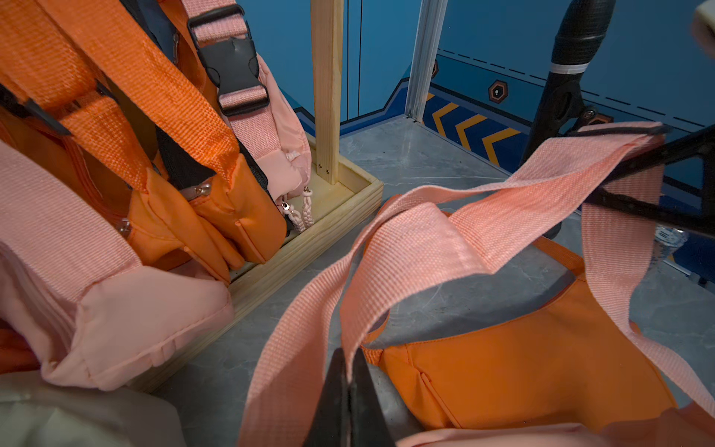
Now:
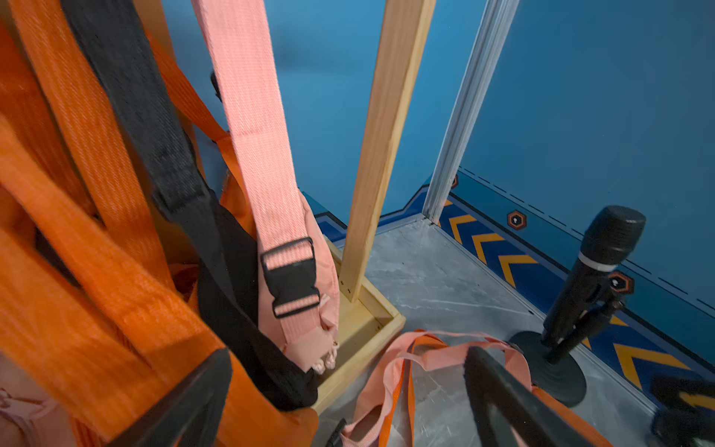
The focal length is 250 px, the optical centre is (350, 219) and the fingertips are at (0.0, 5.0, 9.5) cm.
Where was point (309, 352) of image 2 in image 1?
[275, 179]
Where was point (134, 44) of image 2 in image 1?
out of view
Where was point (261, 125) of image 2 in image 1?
out of view
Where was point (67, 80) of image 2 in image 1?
out of view
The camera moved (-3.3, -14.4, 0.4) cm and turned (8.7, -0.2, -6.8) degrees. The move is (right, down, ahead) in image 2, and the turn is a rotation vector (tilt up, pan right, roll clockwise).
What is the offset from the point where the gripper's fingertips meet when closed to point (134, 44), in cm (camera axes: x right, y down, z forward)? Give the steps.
Same point in image 1: out of view, so can't triangulate
Depth by eye: about 11.8 cm
Right of the camera: about -10.2 cm
Down from the camera: about -7.8 cm
From the fingertips = (right, down, depth) - fingertips = (-10.2, -7.8, 11.8) - (0.0, 5.0, 9.5) = (-10.2, -12.8, 2.3) cm
Would closing now pinch that exact spot? no
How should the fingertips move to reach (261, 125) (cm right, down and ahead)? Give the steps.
Same point in image 1: out of view, so can't triangulate
Depth by eye: about 16.6 cm
Right of the camera: about -5.9 cm
Down from the camera: about -5.8 cm
From the fingertips = (right, down, depth) - fingertips = (-5.9, -5.8, 16.6) - (0.0, 5.0, 9.5) = (-5.9, -10.8, 7.1) cm
Would closing now pinch that exact spot? no
